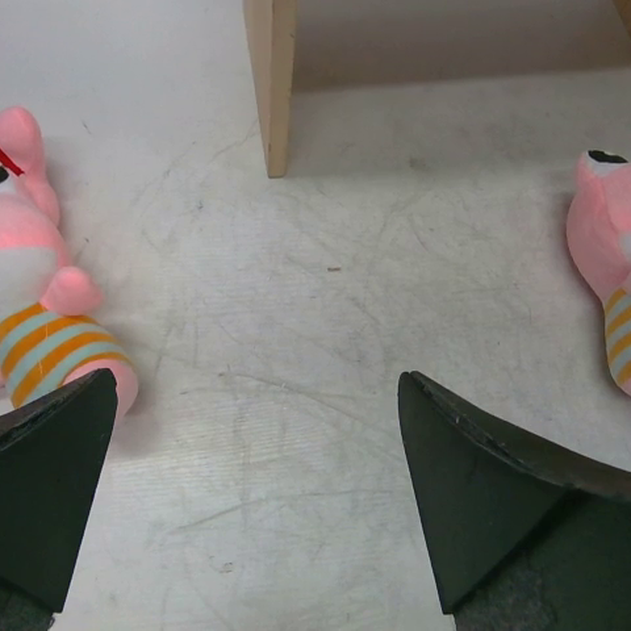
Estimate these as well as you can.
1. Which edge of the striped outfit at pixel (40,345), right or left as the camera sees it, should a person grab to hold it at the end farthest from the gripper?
Left.
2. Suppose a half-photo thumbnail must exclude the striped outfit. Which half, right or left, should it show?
Right.
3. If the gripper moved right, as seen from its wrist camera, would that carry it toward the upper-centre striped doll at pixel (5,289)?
No.
